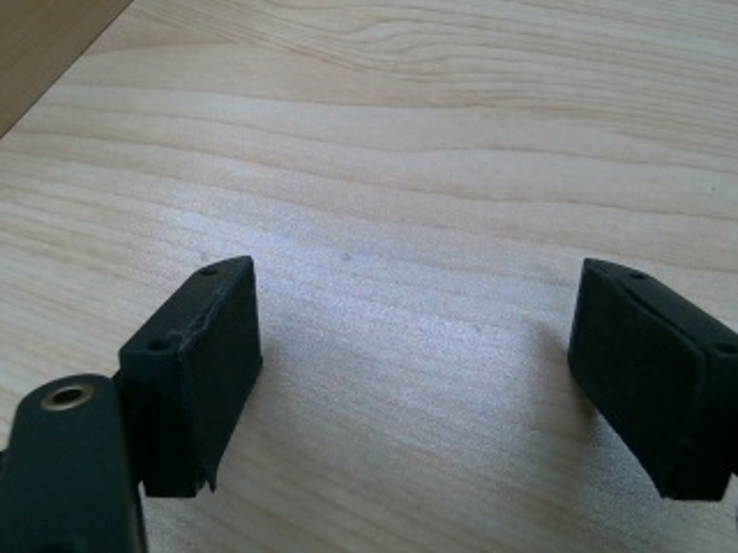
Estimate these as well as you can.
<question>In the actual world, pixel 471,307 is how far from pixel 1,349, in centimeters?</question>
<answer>Around 10.1 centimeters, point to point.</answer>
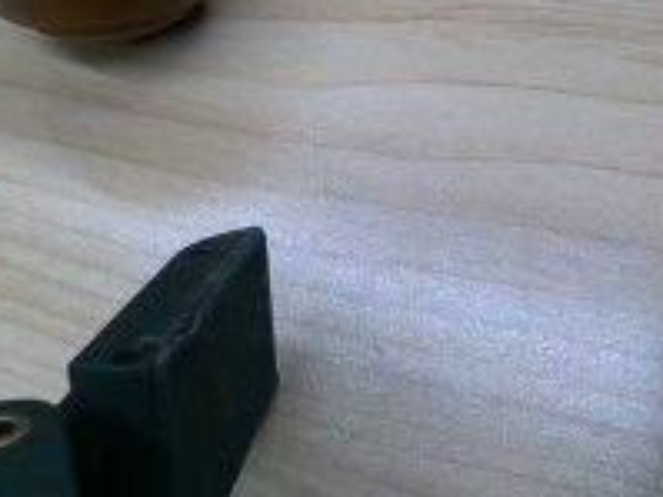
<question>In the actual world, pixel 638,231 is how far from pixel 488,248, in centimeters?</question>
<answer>Around 2.4 centimeters, point to point.</answer>
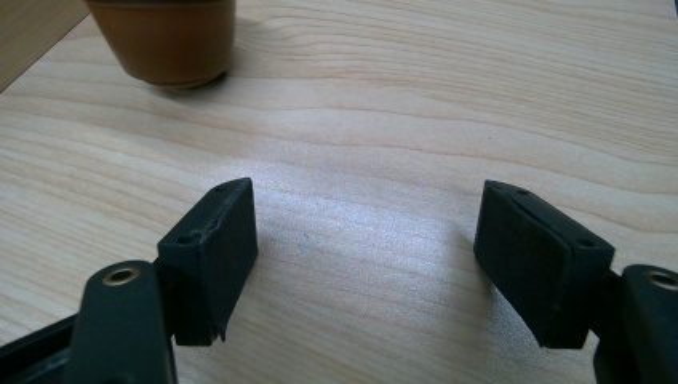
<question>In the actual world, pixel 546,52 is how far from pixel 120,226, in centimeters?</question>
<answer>Around 17.6 centimeters, point to point.</answer>
